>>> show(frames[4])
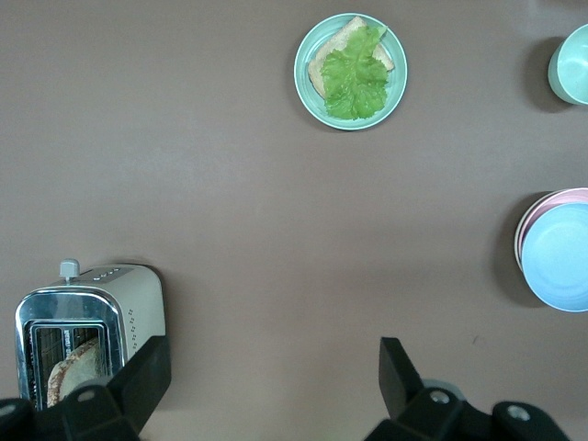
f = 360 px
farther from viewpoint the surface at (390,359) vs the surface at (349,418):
the surface at (349,418)
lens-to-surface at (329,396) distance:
69 cm
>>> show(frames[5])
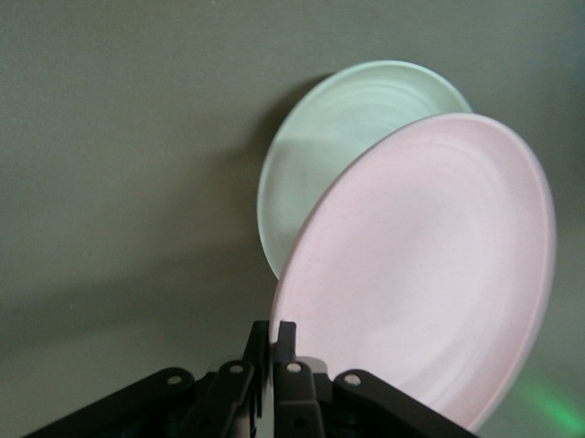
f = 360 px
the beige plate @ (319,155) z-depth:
24 cm
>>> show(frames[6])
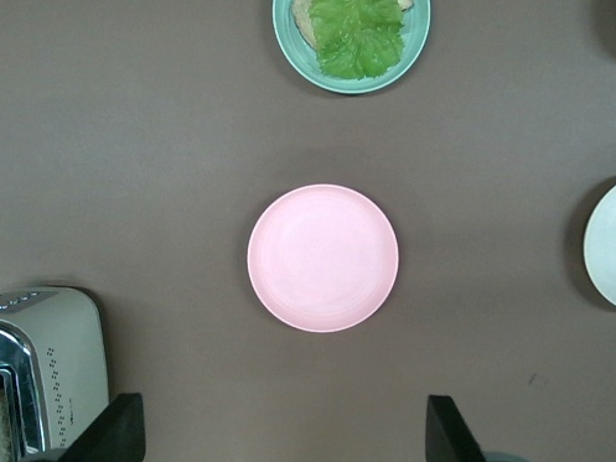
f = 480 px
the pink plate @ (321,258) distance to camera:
65 cm
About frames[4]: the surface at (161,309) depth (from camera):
64 cm
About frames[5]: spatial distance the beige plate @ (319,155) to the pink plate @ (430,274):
11 cm
